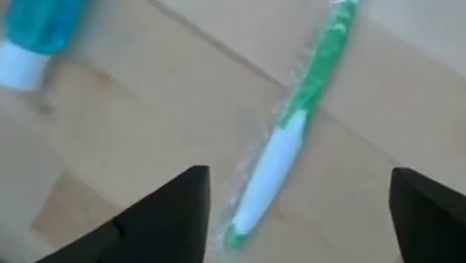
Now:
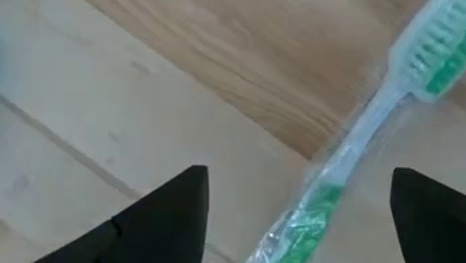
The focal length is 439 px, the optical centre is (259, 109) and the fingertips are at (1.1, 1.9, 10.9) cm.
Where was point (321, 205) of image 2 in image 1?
[341, 16]
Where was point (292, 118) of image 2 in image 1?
out of view
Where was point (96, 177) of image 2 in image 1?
[182, 28]
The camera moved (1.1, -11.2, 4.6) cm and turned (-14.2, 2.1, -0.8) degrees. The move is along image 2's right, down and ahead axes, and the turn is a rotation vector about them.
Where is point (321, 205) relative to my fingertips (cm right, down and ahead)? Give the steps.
Same point in image 1: (341, 16)
Lens distortion: small
With the camera's turn undone = (341, 16) rotated by (14.2, -2.1, 0.8) degrees = (333, -104)
Disparity in y = -104 - 205 = -309 px
Pixels from centre = -104 - 109 = -213 px
Depth = (focal length * move down - pixels from centre * move ahead) / disparity = (439 * (-11.2) - (-213) * 4.6) / (-309) = (-4916.8 - (-979.8)) / (-309) = -3937 / (-309) = 12.7 cm
Right of the camera = (x - centre x) * depth / focal length = (321 - 259) * 12.7 / 439 = 1.8 cm
Down from the camera = (y - centre y) * depth / focal length = (205 - 109) * 12.7 / 439 = 2.8 cm
Offset = (right, down, depth) - fingertips = (1.8, 2.8, 12.7) - (1.1, 1.9, 10.9) = (0.7, 0.9, 1.8) cm
Between the fingers? maybe
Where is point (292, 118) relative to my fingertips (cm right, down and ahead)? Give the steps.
Same point in image 1: out of view, so can't triangulate
Depth ≈ 12.7 cm
Right of the camera = (x - centre x) * depth / focal length = (292 - 259) * 12.7 / 439 = 1.0 cm
Down from the camera = (y - centre y) * depth / focal length = (118 - 109) * 12.7 / 439 = 0.3 cm
Offset = (right, down, depth) - fingertips = (1.0, 0.3, 12.7) - (1.1, 1.9, 10.9) = (-0.1, -1.6, 1.8) cm
Between the fingers? no
